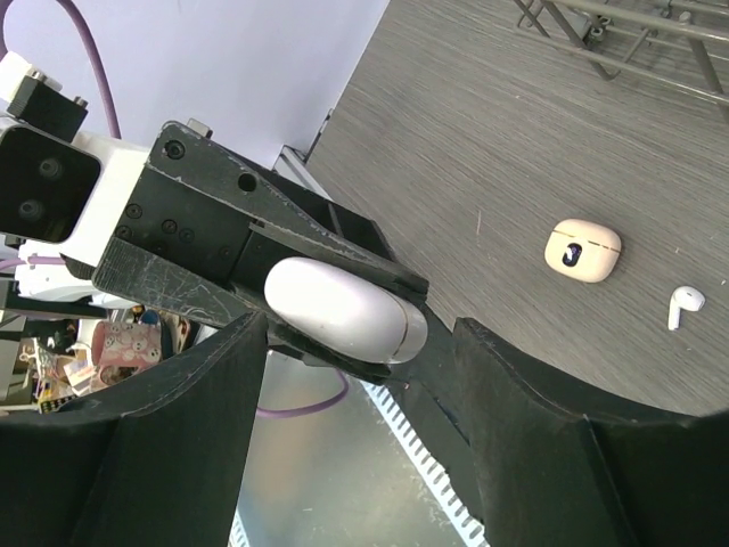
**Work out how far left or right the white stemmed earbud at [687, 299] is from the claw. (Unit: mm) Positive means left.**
-216

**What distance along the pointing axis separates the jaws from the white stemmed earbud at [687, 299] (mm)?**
94

